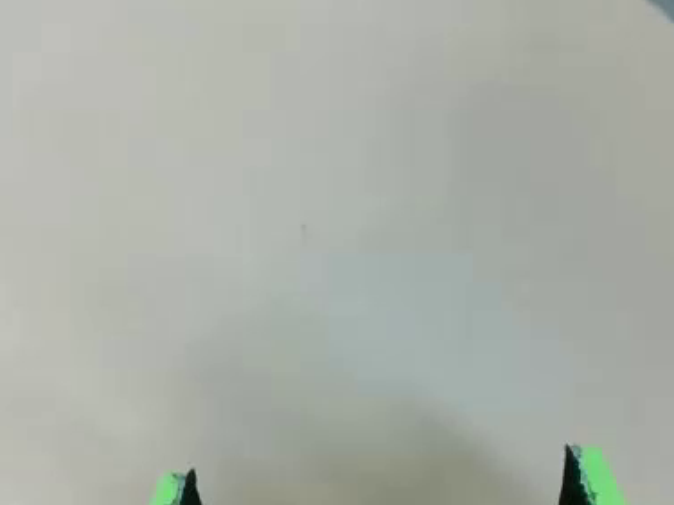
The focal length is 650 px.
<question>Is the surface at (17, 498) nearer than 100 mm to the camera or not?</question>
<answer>No.</answer>
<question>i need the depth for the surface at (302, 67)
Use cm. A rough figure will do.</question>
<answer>That's 27 cm.</answer>
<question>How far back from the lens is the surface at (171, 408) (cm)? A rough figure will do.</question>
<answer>About 24 cm from the camera.</answer>
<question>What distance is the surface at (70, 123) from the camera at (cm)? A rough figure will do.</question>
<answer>26 cm from the camera.</answer>
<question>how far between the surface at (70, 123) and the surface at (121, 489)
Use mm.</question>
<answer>I get 150 mm.</answer>
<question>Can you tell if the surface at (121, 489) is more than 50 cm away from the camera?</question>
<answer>No.</answer>
